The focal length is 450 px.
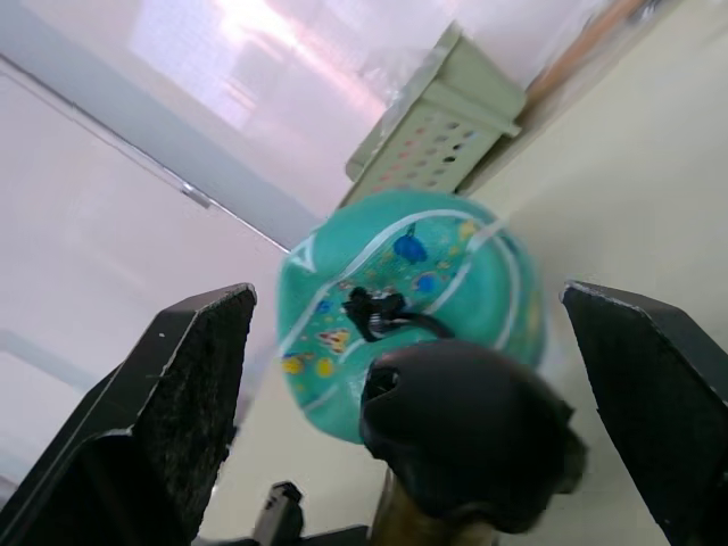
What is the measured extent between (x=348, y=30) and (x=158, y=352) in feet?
2.595

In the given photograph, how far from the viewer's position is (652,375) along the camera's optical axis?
2.76 inches

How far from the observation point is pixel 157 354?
0.064m

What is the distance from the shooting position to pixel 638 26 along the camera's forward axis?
41.7 cm

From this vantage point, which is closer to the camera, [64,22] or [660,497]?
[660,497]

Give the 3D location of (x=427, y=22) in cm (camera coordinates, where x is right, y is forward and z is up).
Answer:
(10.0, 68.9, 38.2)

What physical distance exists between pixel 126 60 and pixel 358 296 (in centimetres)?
95.5

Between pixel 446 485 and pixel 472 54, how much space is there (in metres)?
0.478

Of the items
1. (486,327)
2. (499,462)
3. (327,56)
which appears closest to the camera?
(499,462)

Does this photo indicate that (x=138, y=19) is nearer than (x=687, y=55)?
No

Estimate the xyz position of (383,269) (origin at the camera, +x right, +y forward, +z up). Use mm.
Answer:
(11, 249, -1)

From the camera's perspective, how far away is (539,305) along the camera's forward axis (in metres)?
0.235

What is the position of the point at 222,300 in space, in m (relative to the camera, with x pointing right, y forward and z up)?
(-0.026, 0.081, -0.006)

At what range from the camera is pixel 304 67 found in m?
0.811

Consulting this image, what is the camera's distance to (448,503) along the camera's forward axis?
0.063 meters

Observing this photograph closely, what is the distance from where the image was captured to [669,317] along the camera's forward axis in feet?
0.233

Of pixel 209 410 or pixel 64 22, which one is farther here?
pixel 64 22

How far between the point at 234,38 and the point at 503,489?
36.46 inches

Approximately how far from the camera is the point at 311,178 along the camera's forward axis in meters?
0.958

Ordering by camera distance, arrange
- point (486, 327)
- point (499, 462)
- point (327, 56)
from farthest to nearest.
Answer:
point (327, 56) > point (486, 327) > point (499, 462)

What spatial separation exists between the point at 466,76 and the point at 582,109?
0.399 ft

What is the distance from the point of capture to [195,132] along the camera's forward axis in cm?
99.4

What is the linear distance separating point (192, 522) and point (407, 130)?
0.484 m
